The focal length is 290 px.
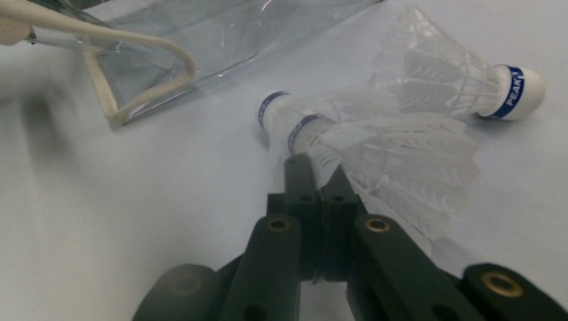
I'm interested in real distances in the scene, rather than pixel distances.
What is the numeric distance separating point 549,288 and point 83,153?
0.831 ft

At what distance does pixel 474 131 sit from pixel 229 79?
6.40 inches

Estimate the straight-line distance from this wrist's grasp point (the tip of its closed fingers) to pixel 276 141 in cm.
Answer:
3.7

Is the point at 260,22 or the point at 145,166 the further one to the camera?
the point at 260,22

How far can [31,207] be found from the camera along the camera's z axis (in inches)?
6.83

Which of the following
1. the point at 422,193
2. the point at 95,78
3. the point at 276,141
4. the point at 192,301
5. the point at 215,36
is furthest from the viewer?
the point at 215,36

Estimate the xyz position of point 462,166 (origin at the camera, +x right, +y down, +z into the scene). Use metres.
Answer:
(0.068, 0.002, 0.109)

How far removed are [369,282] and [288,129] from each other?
0.275 feet

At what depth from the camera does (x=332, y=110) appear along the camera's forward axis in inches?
5.34

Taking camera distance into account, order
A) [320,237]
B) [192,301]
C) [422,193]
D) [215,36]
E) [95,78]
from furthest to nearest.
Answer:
[215,36] > [95,78] > [422,193] > [320,237] > [192,301]

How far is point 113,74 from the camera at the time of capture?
246 millimetres

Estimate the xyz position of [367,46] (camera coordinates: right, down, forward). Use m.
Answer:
(0.062, -0.085, 0.215)

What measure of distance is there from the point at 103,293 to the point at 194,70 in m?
0.147

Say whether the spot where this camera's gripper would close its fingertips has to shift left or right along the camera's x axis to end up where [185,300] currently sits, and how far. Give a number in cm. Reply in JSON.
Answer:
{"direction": "left", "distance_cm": 2.6}

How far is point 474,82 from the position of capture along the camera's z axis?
13.0cm

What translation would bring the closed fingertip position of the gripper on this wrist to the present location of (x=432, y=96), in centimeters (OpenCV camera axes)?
(4.9, -3.1, 0.1)

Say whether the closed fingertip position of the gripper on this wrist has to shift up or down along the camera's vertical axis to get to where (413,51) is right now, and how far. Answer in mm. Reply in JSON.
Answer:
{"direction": "up", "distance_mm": 46}

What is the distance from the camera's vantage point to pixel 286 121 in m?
0.137

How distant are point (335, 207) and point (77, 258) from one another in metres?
0.141

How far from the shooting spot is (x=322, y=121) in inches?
5.05

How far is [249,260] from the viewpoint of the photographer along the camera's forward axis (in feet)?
0.193

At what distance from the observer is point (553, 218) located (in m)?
0.118

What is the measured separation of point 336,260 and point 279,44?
20.0cm

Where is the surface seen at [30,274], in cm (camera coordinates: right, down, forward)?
(-12.7, 5.8, 14.5)

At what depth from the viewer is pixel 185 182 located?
0.164 m

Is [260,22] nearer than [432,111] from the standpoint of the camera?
No

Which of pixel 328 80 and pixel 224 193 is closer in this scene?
pixel 224 193
